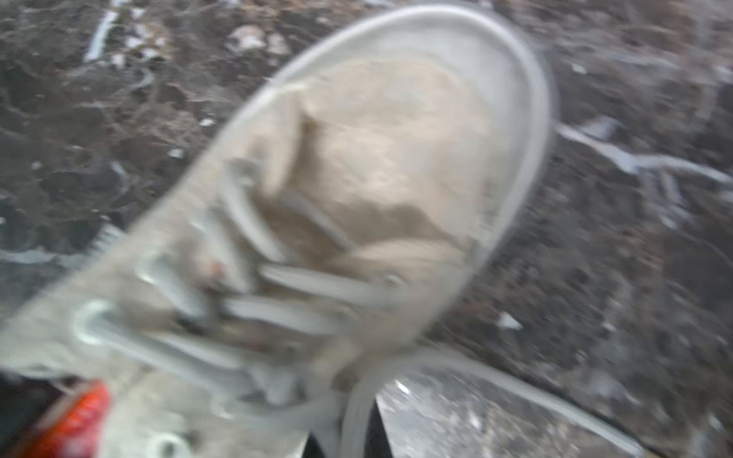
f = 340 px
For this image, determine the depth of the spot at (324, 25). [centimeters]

14.7 cm

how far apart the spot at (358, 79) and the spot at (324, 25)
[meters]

0.068 m

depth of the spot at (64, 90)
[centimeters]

14.9 cm

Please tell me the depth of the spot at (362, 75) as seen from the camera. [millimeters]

98 mm

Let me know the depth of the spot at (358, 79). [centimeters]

9.9 cm

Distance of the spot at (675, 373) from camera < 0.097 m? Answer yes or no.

no

